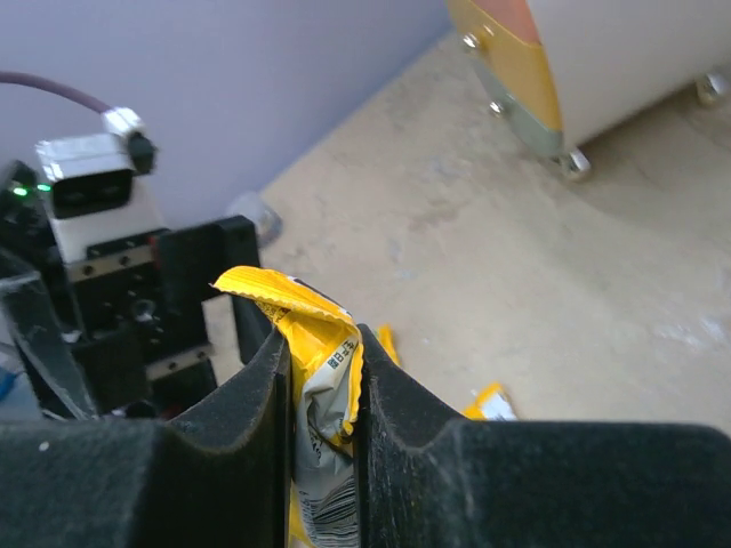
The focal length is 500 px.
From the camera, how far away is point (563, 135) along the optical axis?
0.410 meters

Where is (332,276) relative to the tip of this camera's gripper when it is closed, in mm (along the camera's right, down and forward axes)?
(-26, -14, 428)

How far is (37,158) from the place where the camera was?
63.5 centimetres

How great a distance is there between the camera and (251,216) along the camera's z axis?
0.646 metres

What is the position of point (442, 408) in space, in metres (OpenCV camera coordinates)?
(0.013, 0.023, 0.085)

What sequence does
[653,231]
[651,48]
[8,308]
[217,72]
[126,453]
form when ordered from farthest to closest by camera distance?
[217,72] > [653,231] > [651,48] > [8,308] > [126,453]

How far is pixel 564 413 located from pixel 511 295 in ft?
0.380

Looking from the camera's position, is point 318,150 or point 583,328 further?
point 318,150

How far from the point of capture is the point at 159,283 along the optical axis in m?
0.288

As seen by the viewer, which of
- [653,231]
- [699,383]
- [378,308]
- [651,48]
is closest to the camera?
[699,383]

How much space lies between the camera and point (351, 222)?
24.25 inches

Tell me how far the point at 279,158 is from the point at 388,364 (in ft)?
2.356

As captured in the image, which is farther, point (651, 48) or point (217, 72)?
point (217, 72)

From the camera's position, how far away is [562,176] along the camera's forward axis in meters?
0.498

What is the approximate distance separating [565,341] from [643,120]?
24.0 centimetres

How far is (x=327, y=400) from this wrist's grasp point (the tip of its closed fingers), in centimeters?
3.9

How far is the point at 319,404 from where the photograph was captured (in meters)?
0.112

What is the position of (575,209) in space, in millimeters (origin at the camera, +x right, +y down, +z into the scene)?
(192, -59, 471)

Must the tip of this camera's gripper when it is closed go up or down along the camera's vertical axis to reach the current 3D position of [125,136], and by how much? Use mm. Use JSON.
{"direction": "up", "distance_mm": 89}

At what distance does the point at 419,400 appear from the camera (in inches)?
3.45

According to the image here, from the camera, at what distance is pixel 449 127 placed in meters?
0.626

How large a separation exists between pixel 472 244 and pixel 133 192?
333 millimetres

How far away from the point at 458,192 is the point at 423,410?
1.623 ft

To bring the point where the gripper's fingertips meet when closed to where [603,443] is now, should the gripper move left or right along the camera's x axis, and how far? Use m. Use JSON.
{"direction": "right", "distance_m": 0.029}

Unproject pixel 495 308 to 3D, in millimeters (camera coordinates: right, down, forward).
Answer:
(115, 31, 453)

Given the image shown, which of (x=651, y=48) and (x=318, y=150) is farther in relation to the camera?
(x=318, y=150)

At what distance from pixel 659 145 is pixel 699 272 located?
0.140 m
